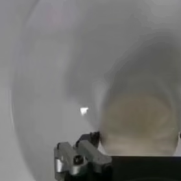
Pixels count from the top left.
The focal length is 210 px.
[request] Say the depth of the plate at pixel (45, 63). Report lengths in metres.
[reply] 0.218
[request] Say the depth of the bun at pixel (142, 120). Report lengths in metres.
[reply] 0.234
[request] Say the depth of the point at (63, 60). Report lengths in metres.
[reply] 0.221
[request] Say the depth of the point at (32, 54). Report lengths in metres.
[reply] 0.215
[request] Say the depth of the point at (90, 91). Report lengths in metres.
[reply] 0.227
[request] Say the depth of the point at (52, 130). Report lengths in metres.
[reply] 0.227
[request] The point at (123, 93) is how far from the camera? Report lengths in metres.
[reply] 0.222
